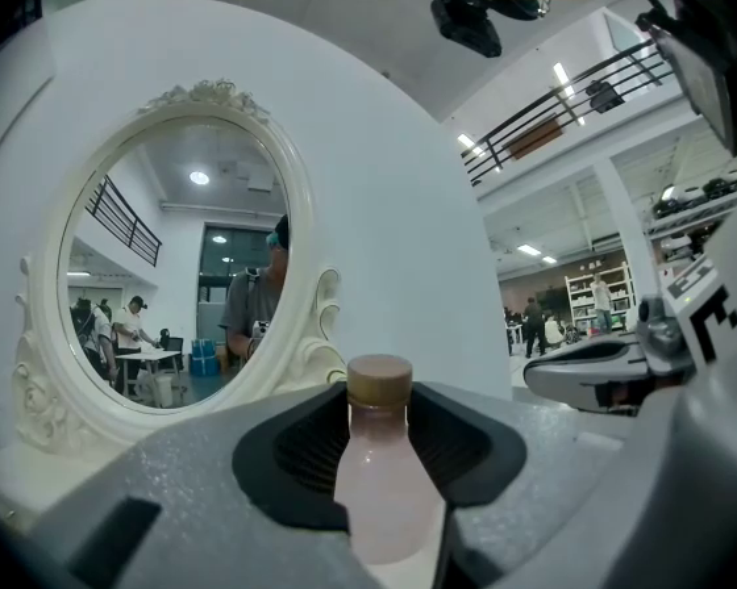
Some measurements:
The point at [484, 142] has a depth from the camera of 262.6 centimetres.
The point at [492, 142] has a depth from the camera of 248.2 centimetres.
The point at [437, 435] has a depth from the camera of 8.2 centimetres.
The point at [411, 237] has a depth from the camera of 51.4 centimetres.
